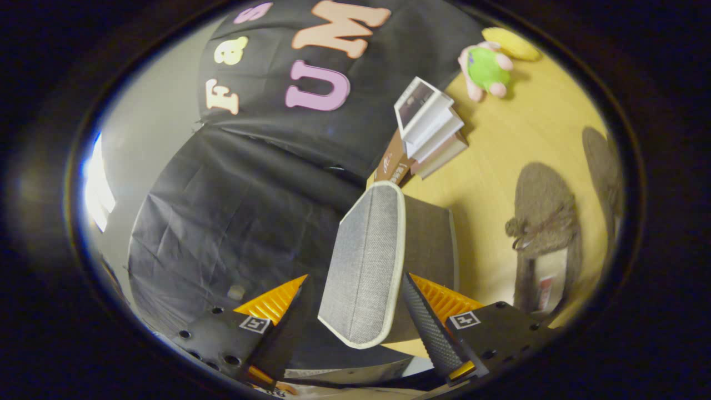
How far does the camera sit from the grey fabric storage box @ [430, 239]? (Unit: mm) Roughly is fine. 263
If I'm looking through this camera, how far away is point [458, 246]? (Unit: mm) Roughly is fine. 294
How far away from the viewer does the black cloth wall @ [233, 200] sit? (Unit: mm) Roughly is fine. 772
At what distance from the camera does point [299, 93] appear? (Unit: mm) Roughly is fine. 687
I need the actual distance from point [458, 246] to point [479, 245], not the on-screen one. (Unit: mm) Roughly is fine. 47
